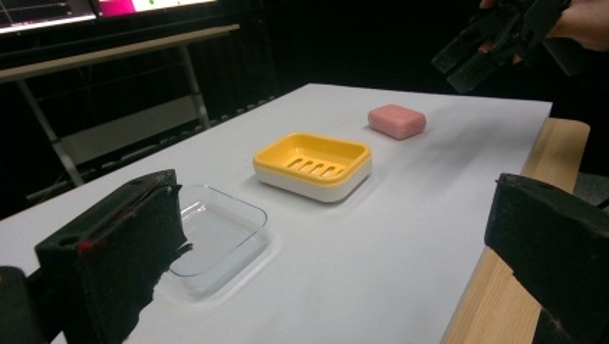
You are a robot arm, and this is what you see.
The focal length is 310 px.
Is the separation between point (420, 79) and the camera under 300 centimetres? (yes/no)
yes

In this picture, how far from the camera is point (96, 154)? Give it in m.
1.789 metres

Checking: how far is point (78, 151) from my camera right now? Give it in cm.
171.8 centimetres

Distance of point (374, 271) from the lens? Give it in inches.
10.1 inches

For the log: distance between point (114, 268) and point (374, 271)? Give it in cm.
22.2 centimetres

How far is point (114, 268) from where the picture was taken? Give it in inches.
2.6 inches

